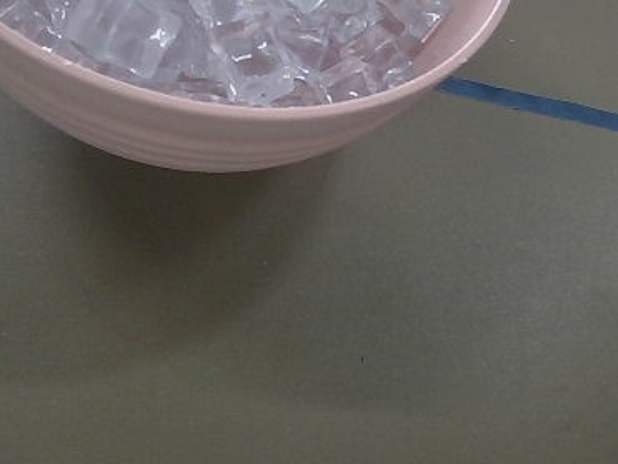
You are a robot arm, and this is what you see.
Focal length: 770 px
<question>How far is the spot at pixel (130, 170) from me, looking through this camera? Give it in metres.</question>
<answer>Approximately 0.28 m.</answer>
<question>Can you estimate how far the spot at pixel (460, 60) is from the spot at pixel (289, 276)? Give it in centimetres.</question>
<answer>Approximately 11 cm.</answer>
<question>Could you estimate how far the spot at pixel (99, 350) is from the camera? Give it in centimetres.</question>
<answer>Approximately 26 cm.</answer>
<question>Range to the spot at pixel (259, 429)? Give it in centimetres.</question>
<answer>Approximately 26 cm.</answer>
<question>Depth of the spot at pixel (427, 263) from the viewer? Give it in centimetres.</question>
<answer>Approximately 30 cm.</answer>
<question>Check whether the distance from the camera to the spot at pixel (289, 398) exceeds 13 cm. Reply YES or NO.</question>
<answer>YES.</answer>
